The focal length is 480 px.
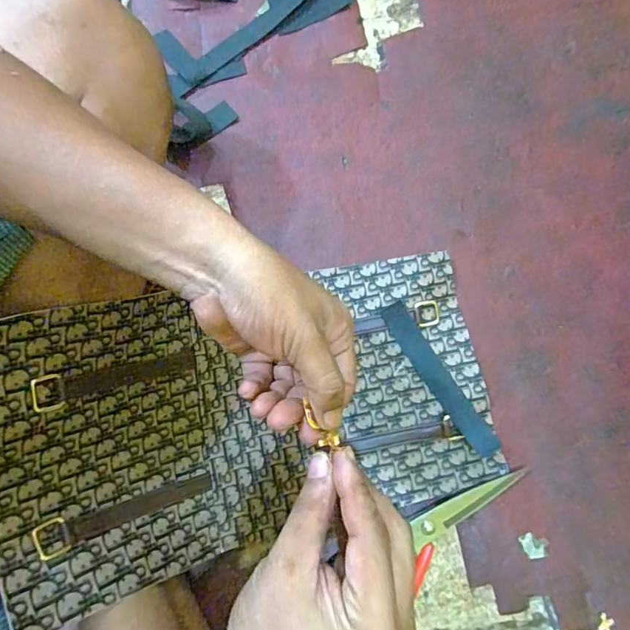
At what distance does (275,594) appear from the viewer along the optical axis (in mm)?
239

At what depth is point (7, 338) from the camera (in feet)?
0.971

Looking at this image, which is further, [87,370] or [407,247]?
[407,247]

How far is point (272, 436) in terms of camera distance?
0.442 meters

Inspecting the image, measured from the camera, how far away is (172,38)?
532mm

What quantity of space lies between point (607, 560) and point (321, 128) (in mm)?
491

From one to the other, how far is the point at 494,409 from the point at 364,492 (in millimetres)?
243

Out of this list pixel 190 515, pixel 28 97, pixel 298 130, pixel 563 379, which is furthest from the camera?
pixel 298 130

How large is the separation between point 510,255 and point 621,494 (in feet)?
0.775

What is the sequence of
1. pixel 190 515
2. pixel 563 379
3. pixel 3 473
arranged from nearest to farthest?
pixel 3 473 → pixel 190 515 → pixel 563 379

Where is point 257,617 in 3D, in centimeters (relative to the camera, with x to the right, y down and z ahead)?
(-2.8, 14.5, 23.9)

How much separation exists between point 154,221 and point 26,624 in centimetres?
25.5

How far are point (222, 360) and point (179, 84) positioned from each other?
12.27 inches

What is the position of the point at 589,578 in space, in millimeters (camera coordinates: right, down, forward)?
(235, 225, 437)

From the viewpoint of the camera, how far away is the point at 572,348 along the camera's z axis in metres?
0.474

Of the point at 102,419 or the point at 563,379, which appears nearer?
the point at 102,419

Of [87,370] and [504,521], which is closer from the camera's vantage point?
[87,370]

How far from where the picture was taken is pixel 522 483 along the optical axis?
44.5 centimetres

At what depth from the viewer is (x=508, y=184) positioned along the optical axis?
1.672ft

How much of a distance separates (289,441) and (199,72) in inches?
16.13

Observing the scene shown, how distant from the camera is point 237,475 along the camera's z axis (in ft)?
1.425

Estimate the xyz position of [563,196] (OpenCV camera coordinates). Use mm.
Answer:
(261, -127, 508)

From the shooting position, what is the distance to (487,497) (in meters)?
0.438
